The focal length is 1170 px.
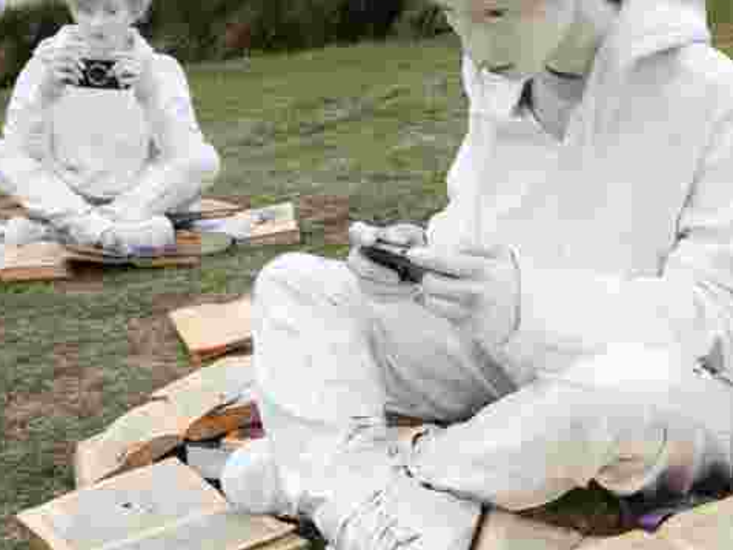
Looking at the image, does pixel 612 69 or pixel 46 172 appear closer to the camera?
pixel 612 69

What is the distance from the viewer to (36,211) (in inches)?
203

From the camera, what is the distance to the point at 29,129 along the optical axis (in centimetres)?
531

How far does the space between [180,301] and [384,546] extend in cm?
251

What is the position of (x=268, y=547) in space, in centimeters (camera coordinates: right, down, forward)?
(-18, 52, 231)

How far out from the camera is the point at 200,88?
36.7ft

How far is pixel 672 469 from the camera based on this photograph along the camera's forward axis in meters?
2.13

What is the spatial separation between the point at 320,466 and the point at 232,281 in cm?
253

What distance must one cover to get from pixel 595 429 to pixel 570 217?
501 millimetres

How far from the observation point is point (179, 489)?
2.55m

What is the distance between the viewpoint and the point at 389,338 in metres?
2.41

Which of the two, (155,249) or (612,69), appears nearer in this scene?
(612,69)

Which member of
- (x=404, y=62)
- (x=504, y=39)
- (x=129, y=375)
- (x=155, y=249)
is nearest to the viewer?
(x=504, y=39)

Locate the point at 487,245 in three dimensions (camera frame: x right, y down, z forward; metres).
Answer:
(0.21, -0.05, 2.05)

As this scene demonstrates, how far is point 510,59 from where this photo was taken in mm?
1981

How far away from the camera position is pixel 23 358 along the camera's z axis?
383cm

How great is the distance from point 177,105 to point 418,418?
10.3ft

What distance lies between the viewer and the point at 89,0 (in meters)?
5.10

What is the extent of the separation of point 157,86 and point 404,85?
387 cm

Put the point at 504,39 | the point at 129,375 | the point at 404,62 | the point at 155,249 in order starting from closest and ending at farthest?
the point at 504,39 < the point at 129,375 < the point at 155,249 < the point at 404,62

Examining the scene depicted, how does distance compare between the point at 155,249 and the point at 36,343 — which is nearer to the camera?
the point at 36,343

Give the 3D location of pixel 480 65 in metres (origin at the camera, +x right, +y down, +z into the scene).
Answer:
(0.20, -0.37, 2.05)

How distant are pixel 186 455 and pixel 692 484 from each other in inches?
48.4
